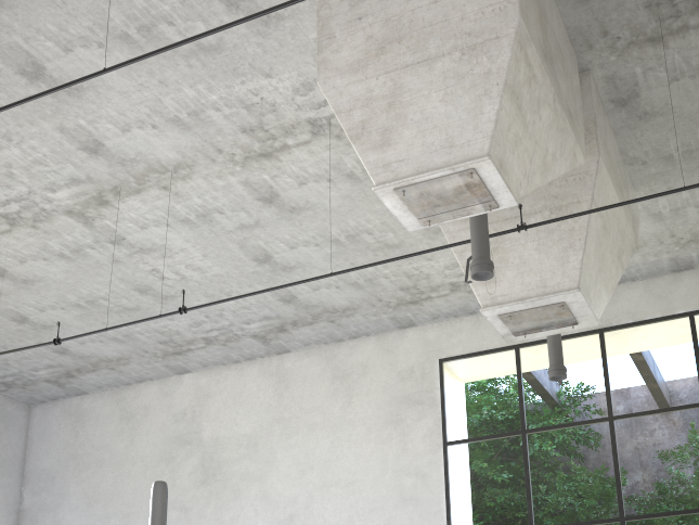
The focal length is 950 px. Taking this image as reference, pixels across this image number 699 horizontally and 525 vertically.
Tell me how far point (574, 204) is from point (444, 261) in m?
4.95

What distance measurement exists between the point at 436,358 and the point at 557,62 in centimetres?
839

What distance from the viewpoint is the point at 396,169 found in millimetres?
8236

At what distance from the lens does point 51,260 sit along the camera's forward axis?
15.3 m

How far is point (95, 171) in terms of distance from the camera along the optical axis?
1314 centimetres

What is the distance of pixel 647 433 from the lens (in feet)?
105

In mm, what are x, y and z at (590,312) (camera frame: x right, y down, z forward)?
(2715, 565, 10661)

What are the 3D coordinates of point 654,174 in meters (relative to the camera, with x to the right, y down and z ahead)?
(4.20, -1.21, 13.25)

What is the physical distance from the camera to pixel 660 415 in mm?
32588

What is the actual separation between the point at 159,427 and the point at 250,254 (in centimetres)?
594

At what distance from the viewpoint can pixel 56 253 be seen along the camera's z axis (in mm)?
15112

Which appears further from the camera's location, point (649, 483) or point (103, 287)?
point (649, 483)

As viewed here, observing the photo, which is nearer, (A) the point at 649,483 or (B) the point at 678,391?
(A) the point at 649,483

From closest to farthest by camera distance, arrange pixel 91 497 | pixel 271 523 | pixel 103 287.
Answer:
pixel 103 287 < pixel 271 523 < pixel 91 497

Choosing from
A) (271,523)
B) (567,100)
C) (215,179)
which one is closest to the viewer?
(567,100)

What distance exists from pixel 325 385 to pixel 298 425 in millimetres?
920

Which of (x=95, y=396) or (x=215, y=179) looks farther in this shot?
(x=95, y=396)

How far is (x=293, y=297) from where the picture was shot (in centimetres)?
1659

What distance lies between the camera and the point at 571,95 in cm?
1015

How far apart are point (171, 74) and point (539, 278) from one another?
15.7 feet

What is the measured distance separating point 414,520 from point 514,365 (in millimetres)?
14673

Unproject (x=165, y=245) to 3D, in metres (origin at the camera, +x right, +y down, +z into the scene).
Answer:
(-2.82, -0.23, 14.92)

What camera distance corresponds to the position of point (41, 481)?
20.2 m
